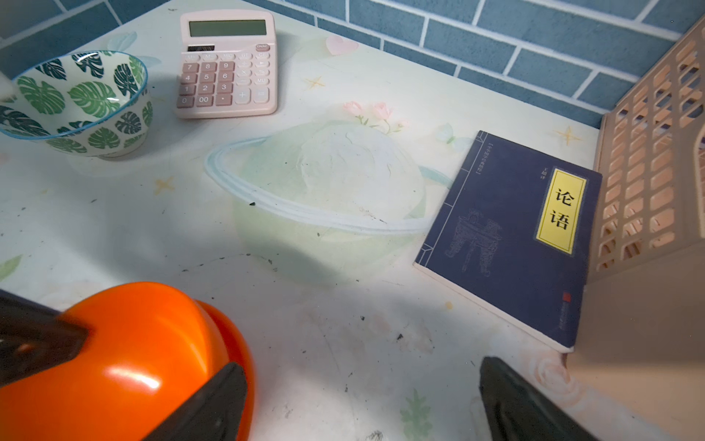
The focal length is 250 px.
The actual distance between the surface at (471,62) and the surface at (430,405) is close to 404 mm.
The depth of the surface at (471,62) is 359 mm.
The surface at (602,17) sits 270 mm from the camera.
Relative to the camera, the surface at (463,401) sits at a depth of 177 mm.
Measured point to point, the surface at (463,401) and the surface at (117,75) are 444 mm apart.
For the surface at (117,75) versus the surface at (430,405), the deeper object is the surface at (117,75).
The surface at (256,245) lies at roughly 227 mm from the camera.
